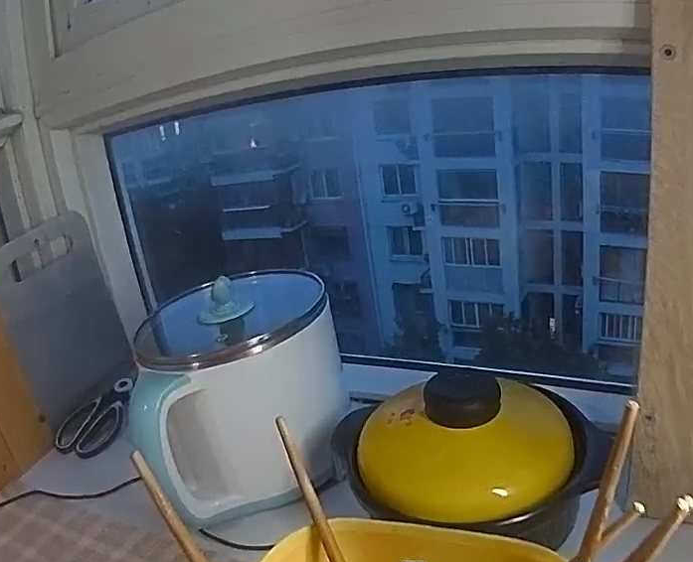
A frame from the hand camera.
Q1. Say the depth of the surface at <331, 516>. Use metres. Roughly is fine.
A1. 0.46 m or so.

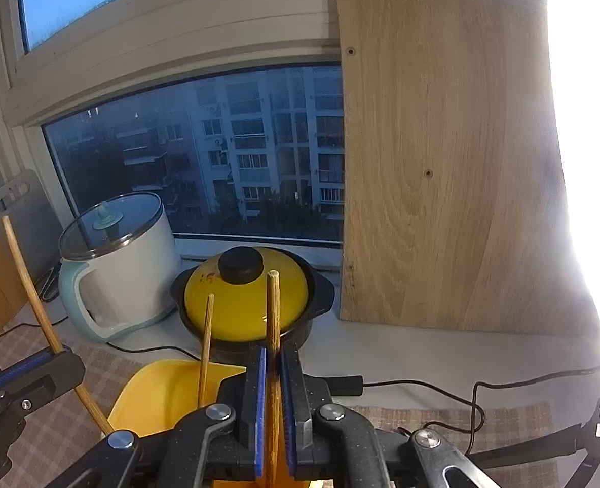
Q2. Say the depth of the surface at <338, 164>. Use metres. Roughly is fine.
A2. 0.43 m or so.

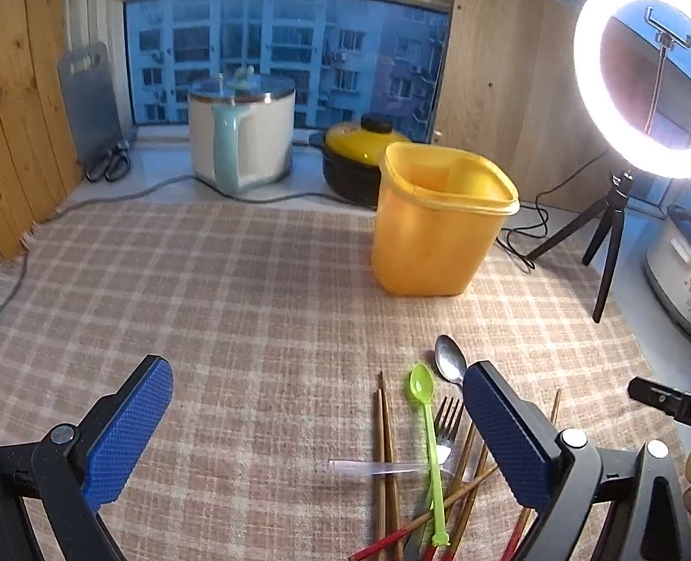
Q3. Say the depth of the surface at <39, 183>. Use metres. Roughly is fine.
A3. 0.37 m or so.

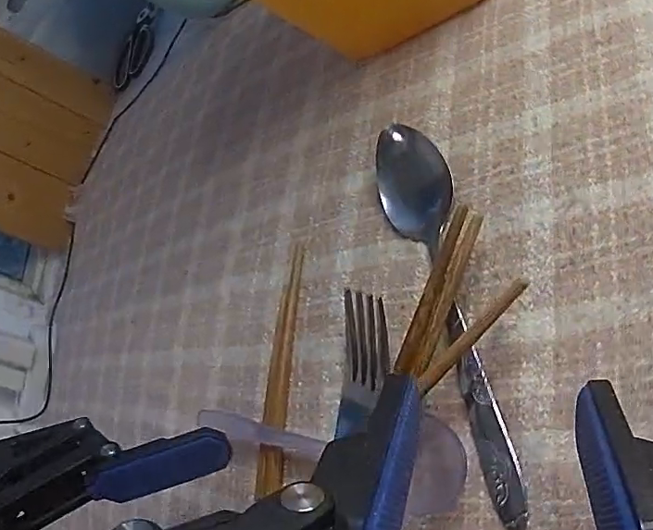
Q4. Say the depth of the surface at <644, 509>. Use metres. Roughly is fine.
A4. 0.07 m or so.

